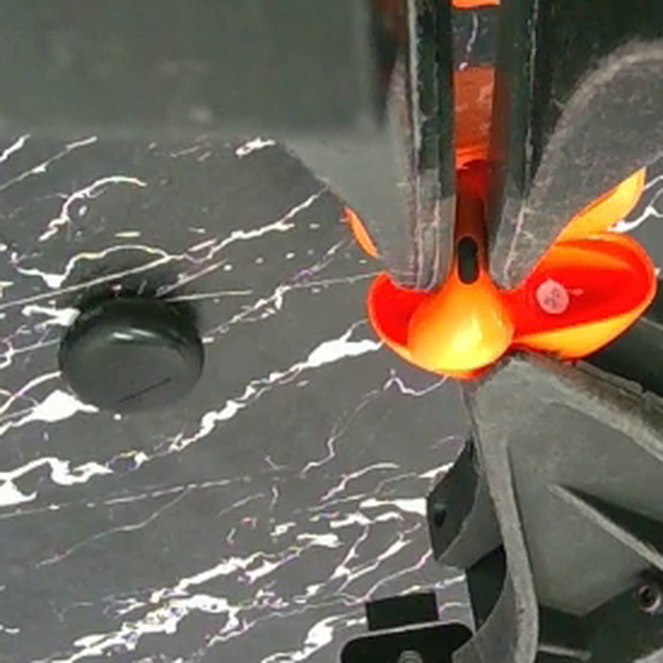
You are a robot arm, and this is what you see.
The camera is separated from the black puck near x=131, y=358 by 32 centimeters.
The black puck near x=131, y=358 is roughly 5 centimeters across.
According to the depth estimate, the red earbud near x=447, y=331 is 15 centimeters from the camera.
